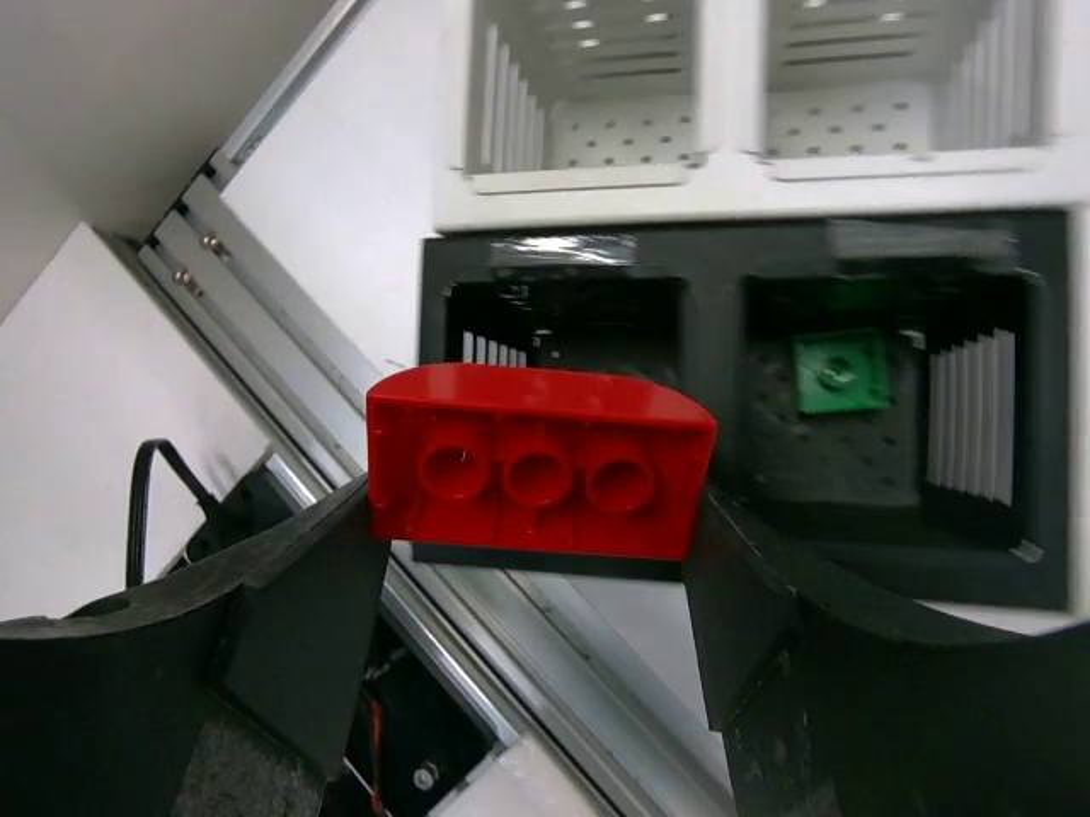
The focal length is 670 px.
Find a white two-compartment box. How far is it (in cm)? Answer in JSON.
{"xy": [596, 111], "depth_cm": 31.1}
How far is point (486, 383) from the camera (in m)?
0.131
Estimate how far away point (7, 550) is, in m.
0.413
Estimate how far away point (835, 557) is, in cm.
18.4
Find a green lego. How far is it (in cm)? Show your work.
Location: (838, 365)
Edge pixels: (796, 377), (884, 368)
Size in the image = √((884 − 796)² + (377 − 368)²) = 88 px
Physical size ≈ 3.4 cm
Depth = focal length × physical size ÷ size in the image = 670 × 3.4 ÷ 88 = 25.9 cm
